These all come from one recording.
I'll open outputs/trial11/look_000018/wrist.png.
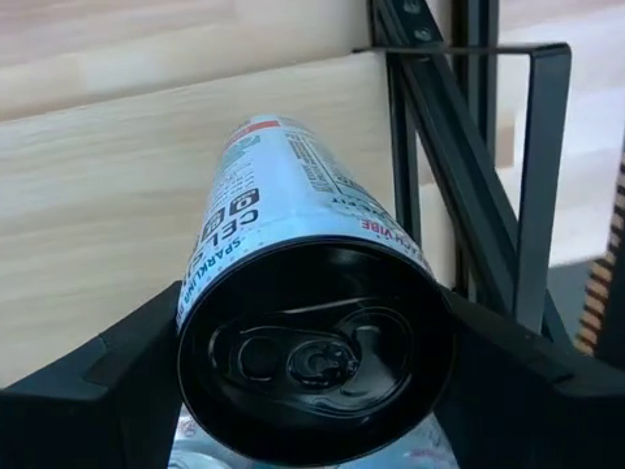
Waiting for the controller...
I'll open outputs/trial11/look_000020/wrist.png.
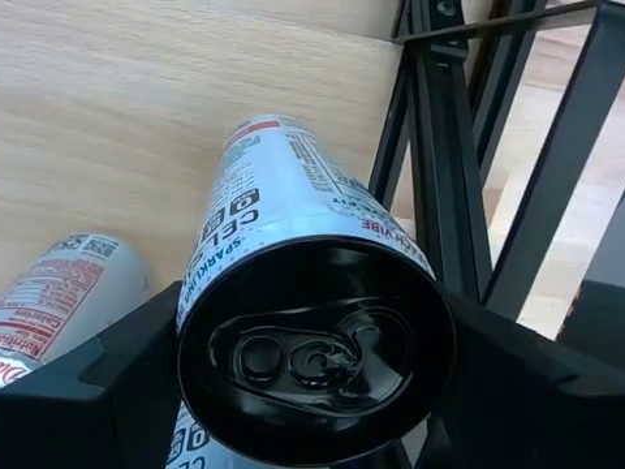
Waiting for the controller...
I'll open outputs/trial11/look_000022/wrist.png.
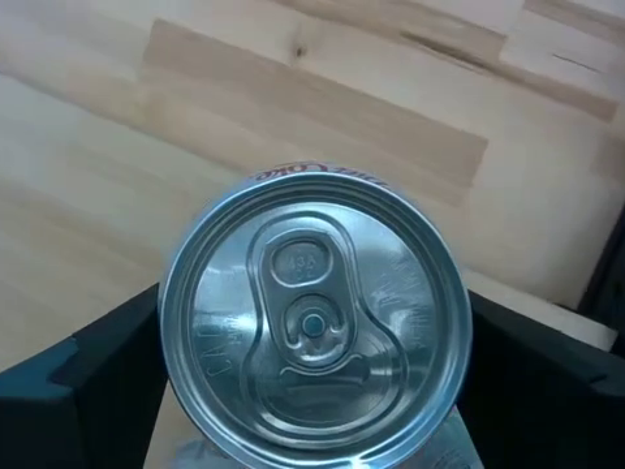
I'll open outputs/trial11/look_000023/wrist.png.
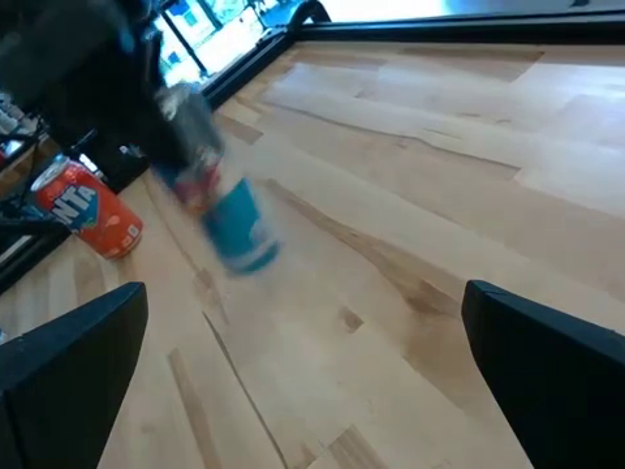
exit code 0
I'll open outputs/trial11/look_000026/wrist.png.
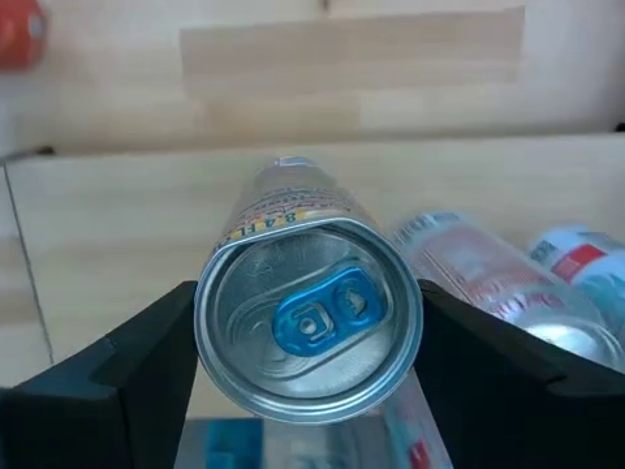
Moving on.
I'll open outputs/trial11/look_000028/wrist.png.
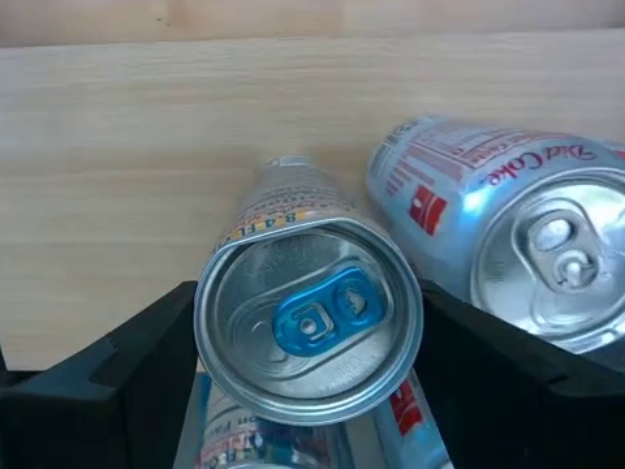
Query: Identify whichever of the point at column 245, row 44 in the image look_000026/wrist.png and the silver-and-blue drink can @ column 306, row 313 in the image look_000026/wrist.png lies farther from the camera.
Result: The point at column 245, row 44 in the image look_000026/wrist.png.
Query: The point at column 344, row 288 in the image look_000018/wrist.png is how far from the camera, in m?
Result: 0.084 meters.
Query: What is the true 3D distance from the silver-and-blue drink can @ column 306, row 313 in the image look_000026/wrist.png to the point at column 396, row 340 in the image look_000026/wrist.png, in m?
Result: 0.022 meters.
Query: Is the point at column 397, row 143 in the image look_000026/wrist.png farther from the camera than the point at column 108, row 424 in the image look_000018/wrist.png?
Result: Yes.
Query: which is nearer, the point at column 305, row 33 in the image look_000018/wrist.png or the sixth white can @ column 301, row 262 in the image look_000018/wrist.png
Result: The sixth white can @ column 301, row 262 in the image look_000018/wrist.png.
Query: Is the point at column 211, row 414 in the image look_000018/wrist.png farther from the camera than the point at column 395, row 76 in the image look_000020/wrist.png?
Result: No.
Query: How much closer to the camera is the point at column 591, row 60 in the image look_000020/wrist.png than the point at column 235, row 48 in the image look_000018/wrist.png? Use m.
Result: 0.172 meters.
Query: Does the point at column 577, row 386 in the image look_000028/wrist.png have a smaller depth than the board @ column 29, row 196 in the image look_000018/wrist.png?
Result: Yes.
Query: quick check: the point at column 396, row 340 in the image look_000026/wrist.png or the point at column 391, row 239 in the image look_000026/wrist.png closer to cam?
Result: The point at column 396, row 340 in the image look_000026/wrist.png.
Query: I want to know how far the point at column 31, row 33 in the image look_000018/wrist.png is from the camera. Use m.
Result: 0.241 meters.
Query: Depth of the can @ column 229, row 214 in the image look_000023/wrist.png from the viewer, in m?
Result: 0.276 meters.
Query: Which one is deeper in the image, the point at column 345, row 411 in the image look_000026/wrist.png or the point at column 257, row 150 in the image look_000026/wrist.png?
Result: The point at column 257, row 150 in the image look_000026/wrist.png.
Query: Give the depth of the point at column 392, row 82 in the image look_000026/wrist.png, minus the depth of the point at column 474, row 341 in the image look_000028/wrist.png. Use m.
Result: 0.211 meters.
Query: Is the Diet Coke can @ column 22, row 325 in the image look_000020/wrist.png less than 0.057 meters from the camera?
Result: No.
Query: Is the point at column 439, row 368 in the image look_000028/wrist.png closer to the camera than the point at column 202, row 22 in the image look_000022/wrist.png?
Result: Yes.
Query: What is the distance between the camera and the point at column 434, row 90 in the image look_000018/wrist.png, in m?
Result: 0.223 meters.
